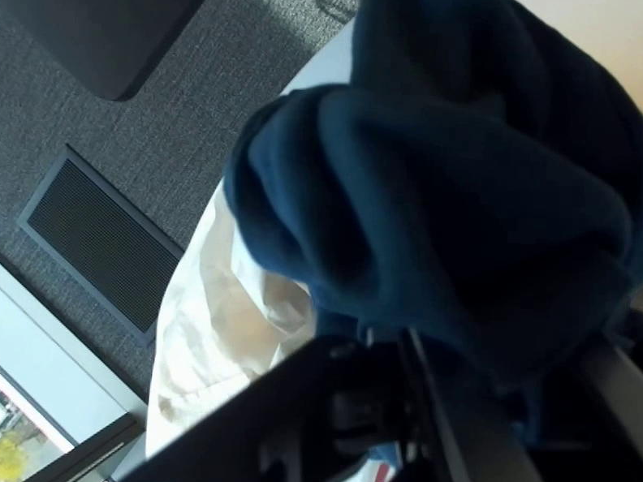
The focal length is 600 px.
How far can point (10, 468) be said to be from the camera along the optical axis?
1549mm

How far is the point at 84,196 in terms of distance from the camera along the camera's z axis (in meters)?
1.424

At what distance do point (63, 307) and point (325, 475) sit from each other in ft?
5.010

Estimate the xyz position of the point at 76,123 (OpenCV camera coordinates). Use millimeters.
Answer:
(-561, -271, 1398)

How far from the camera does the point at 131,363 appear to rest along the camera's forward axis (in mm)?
1464

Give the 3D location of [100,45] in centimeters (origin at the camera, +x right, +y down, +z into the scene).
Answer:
(-15.1, -13.5, 41.5)

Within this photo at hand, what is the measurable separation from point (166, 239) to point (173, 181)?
0.135 m

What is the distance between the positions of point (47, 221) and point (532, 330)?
60.19 inches

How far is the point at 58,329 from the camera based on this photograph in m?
1.504

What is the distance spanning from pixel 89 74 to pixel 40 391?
4.342 feet

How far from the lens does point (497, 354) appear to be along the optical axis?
10.1cm

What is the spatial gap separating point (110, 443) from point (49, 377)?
0.963 ft

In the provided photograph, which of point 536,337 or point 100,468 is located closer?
point 536,337

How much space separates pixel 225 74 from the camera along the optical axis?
126.8 cm

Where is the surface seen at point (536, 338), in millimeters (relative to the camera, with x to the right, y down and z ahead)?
(38, 17, 103)

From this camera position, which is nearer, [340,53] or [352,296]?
[352,296]

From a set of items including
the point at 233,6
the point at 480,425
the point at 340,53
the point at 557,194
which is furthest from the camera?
the point at 233,6

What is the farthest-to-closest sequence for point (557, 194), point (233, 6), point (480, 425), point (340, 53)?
point (233, 6) > point (340, 53) > point (557, 194) > point (480, 425)

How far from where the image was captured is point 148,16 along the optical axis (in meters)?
0.400

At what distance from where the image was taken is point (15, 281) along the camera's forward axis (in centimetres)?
151.6

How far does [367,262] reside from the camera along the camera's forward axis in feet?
0.361

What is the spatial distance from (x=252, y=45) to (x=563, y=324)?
1223 mm
